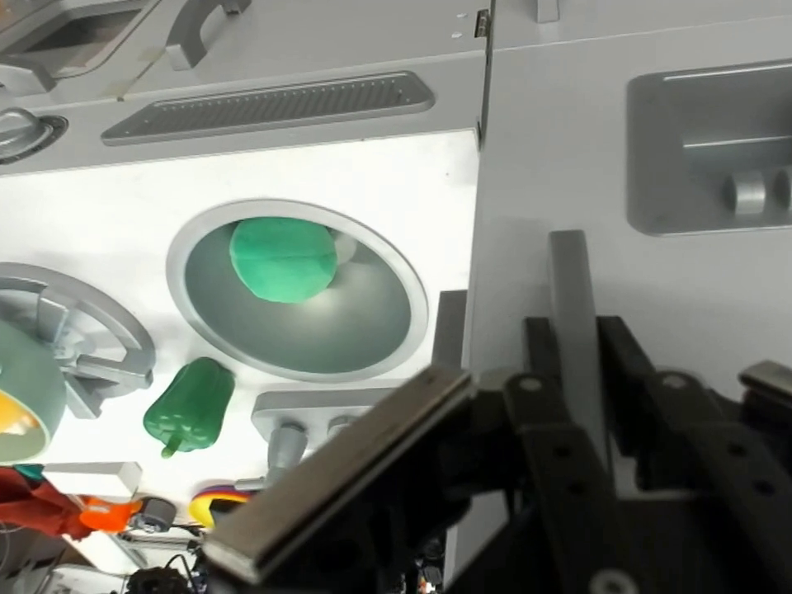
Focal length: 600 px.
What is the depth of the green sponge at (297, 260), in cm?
35.1
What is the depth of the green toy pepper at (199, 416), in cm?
39.4
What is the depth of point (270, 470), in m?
0.45
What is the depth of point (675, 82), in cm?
28.8
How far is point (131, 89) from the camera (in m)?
0.38
